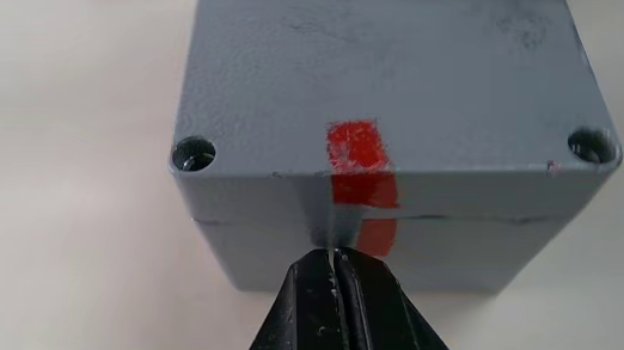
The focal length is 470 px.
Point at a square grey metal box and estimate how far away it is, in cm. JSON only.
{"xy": [429, 253], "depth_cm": 10.4}
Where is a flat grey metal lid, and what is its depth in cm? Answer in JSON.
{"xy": [381, 61], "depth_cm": 8.9}
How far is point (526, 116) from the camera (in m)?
0.080
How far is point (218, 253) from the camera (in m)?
0.109
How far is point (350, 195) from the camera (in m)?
0.083
